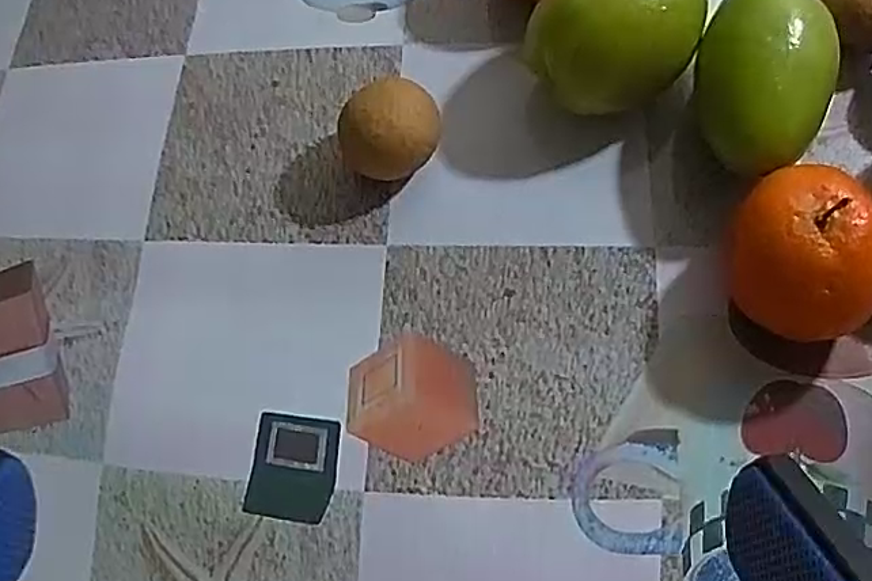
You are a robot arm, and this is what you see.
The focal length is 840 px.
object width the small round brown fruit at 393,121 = 2.6 cm.
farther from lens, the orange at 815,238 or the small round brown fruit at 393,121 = The small round brown fruit.
